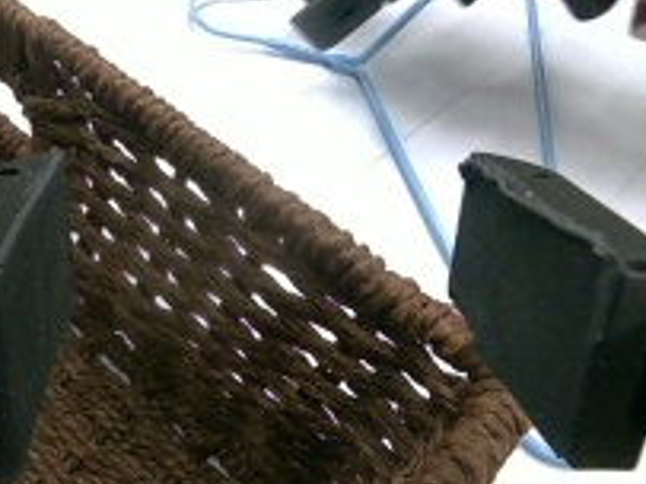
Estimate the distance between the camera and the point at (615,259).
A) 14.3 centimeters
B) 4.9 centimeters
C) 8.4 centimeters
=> C
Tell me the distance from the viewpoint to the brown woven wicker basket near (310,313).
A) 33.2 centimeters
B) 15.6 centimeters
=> B
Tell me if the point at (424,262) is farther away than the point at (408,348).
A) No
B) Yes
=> B
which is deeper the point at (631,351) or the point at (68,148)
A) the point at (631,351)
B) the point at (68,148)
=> B
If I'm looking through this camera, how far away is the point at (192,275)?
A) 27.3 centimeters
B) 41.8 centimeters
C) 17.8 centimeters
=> C
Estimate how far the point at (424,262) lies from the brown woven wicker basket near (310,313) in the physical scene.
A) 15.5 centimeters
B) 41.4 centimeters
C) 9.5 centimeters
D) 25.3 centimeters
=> A
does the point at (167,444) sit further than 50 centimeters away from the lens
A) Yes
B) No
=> B
